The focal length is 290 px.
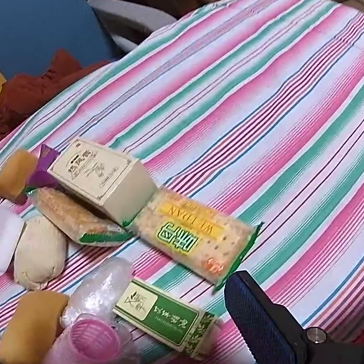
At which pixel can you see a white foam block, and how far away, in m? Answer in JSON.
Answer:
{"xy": [2, 241], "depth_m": 0.235}

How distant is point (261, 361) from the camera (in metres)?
0.08

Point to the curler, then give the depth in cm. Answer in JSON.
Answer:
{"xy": [82, 346], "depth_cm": 15.0}

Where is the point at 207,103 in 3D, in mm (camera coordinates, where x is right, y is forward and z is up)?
(31, 331, 90)

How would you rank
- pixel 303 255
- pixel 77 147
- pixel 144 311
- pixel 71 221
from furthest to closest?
pixel 77 147 > pixel 71 221 > pixel 303 255 > pixel 144 311

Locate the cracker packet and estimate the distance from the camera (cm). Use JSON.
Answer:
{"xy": [193, 233], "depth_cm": 21.9}

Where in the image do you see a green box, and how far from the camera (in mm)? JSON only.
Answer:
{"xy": [165, 319], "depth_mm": 173}

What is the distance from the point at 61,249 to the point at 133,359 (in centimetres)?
12.1

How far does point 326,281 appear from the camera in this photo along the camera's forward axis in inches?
7.29

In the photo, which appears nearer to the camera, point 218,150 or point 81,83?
point 218,150

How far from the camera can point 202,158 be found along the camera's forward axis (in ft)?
0.94

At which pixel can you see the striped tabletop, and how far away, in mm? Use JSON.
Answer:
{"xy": [317, 102], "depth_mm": 286}

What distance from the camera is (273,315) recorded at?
0.09m

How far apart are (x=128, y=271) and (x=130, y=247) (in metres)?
0.04

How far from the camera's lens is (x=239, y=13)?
43.8 cm

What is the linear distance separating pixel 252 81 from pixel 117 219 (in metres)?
0.23

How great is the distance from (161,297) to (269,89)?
252 mm

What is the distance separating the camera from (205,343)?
6.25 inches

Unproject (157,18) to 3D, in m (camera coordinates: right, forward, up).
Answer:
(-0.035, 0.562, 0.355)

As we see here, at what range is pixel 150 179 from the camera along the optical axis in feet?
0.86

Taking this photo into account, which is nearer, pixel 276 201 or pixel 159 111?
pixel 276 201

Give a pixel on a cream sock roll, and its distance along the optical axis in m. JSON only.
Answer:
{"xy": [41, 255], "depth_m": 0.231}

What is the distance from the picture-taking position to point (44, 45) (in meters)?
0.78
